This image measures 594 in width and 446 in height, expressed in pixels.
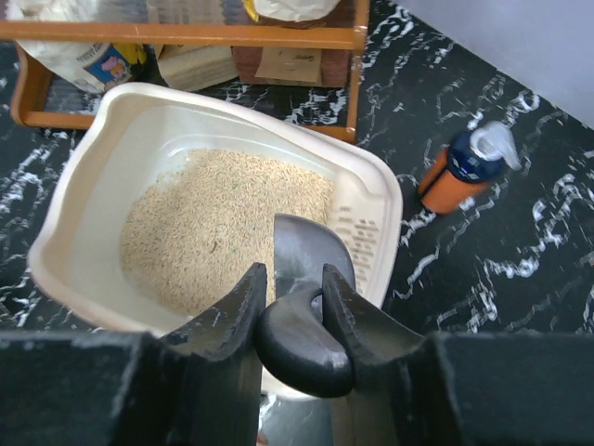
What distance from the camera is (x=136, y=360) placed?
0.115 ft

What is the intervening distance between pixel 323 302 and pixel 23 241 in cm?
56.5

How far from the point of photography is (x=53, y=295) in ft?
1.10

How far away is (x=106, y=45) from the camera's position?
452 millimetres

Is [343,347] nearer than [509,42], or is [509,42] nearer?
[343,347]

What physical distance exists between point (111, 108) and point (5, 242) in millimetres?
316

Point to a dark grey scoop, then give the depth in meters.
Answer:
(299, 240), 0.160 meters

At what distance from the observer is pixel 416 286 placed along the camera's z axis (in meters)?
0.46

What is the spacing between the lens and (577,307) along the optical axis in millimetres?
434

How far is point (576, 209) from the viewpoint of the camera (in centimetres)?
45.6

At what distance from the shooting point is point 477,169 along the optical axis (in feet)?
1.10

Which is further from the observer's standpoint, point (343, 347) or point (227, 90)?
point (227, 90)

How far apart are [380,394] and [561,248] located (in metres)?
0.51

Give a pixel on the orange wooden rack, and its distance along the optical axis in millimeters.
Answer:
[186,32], 373 millimeters

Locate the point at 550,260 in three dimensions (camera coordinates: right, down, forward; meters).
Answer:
(0.311, 0.042, 0.448)

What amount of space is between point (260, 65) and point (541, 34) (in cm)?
33.7

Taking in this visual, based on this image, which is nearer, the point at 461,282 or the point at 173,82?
the point at 461,282

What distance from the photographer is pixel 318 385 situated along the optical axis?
8.3 cm

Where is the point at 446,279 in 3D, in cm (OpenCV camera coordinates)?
(18.4, 6.5, 45.5)
